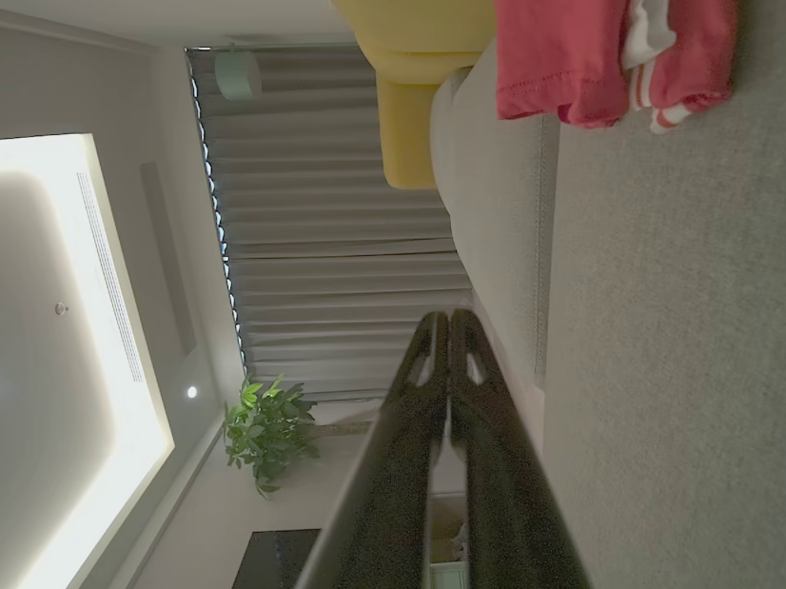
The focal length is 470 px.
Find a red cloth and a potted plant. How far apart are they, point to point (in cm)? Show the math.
Red cloth: pixel (692, 72), depth ~ 15.1 cm
Potted plant: pixel (268, 420), depth ~ 334.4 cm
Gap across the image ~ 168.5 cm
Depth gap = 334.4 - 15.1 = 319.3 cm
Straight-line distance = sqrt(gap across the image**2 + depth gap**2) = sqrt(168.5**2 + 319.3**2) = 361.0 cm
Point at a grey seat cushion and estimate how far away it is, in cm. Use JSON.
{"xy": [493, 156], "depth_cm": 68.3}
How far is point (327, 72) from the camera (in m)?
3.360
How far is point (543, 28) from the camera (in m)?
0.230
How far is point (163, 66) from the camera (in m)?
3.248
